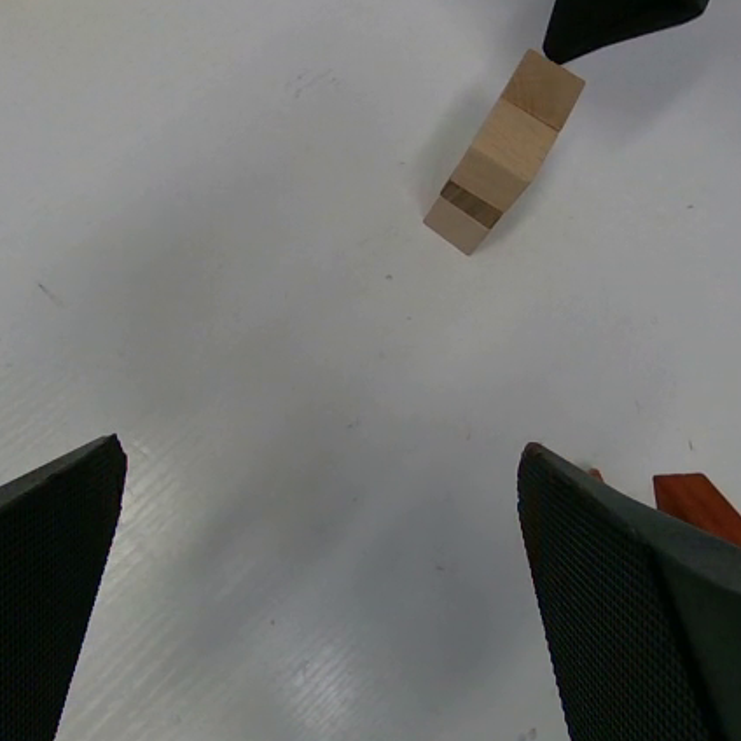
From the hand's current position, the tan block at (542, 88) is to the right.
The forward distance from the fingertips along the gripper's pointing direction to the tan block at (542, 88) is 20 centimetres.
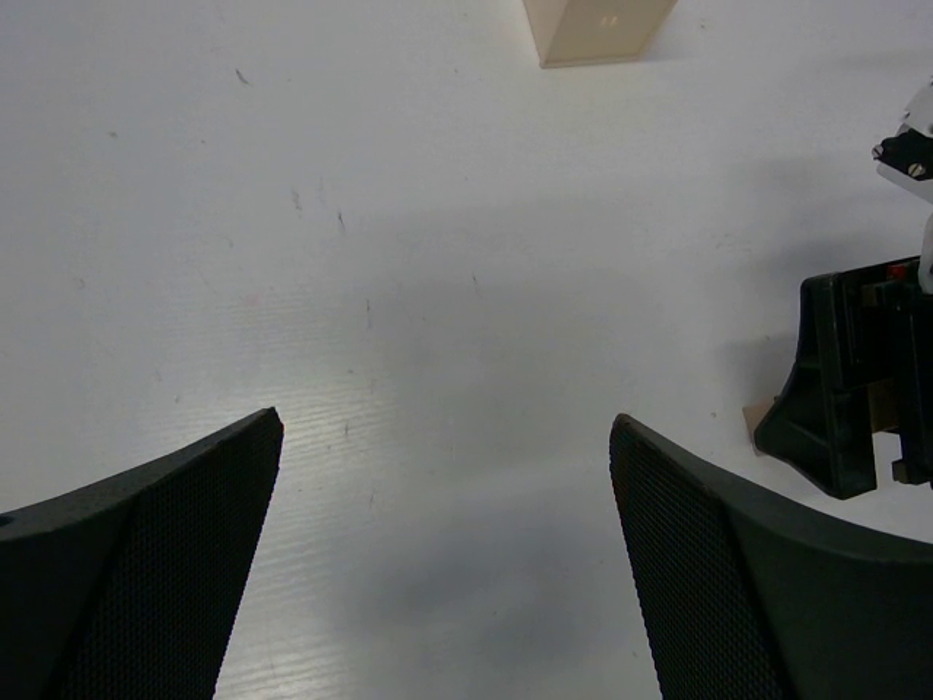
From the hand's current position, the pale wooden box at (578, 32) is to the right.
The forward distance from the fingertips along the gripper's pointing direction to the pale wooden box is 30 centimetres.
